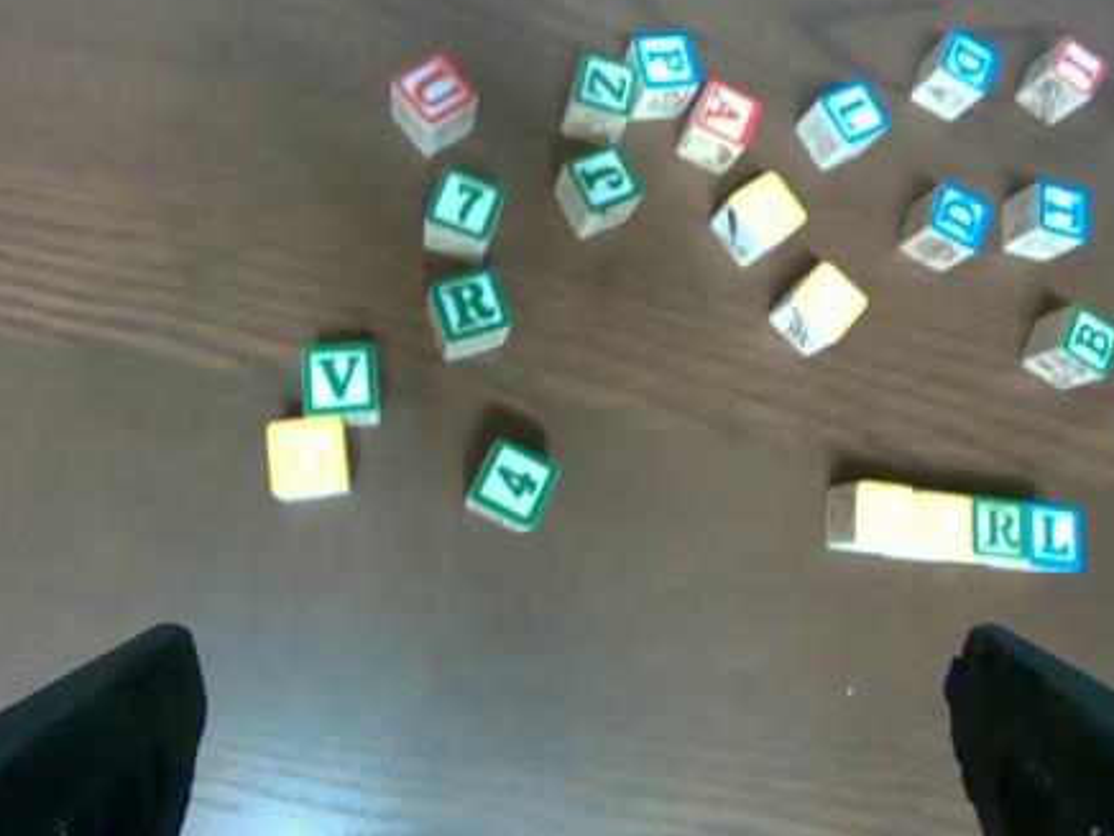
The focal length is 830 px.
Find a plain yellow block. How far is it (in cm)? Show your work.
Location: (305, 441)
Edge pixels: (304, 417), (311, 496)
Size in pixels = sqrt((311 - 304)^2 + (496 - 417)^2) = 79 px
Physical size: about 3.3 cm
Depth = focal length * physical size / size in pixels = 830 * 3.3 / 79 = 34.7 cm
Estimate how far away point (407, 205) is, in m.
0.406
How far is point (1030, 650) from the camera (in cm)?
8.2
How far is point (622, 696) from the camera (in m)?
0.374
